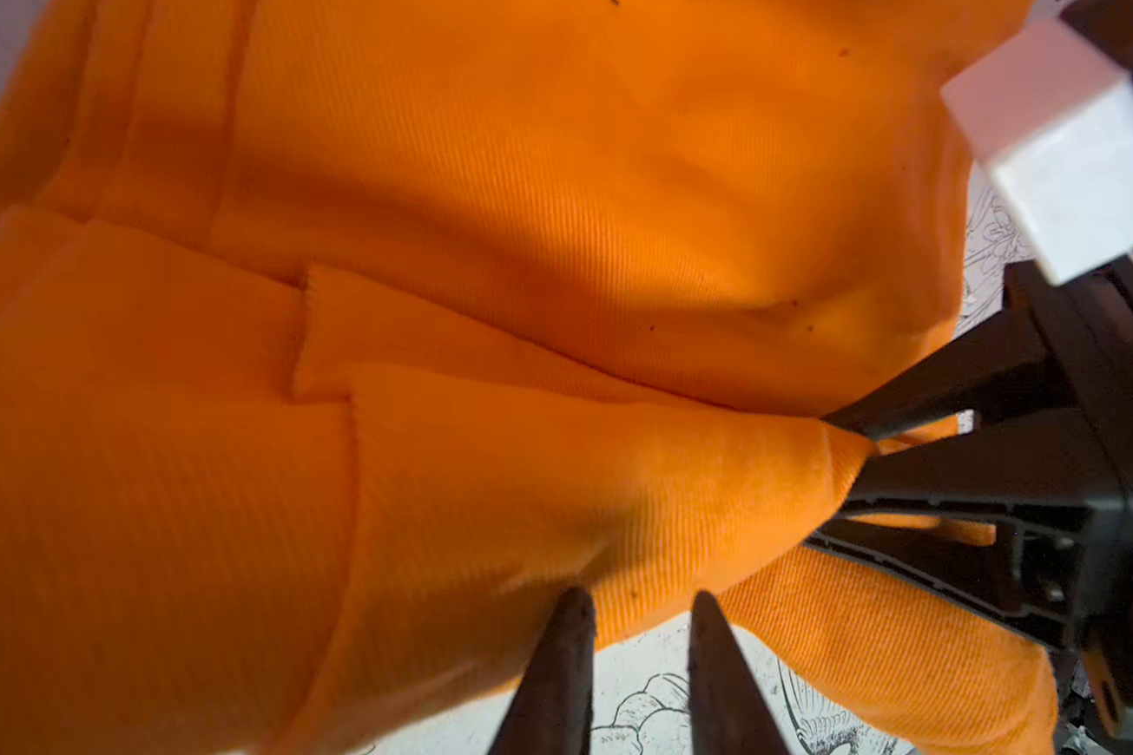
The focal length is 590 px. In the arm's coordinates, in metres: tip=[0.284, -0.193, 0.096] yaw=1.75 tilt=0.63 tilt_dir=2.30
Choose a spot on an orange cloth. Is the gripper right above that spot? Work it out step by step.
Orange cloth: pixel (459, 182)
Spot straight below the gripper: (622, 598)
Gap right in the picture ≈ -0.012 m
Gap up in the picture ≈ 0.067 m
Picture right, in the arm's axes = (cos(yaw), sin(yaw)) = (cos(1.75), sin(1.75)) = (-0.178, 0.984)
Picture up, in the arm's axes = (-sin(yaw), cos(yaw)) = (-0.984, -0.178)
Move = gap right · picture right + gap up · picture up = -0.012 · (-0.178, 0.984) + 0.067 · (-0.984, -0.178) = (-0.064, -0.024) m
Target = tip + move = (0.284, -0.193) + (-0.064, -0.024) = (0.220, -0.217) m
Length of the move = √((-0.064)² + (-0.024)²) = 0.068 m
Lined up (within 0.02 m)? 0.068 ≥ 0.02, so no
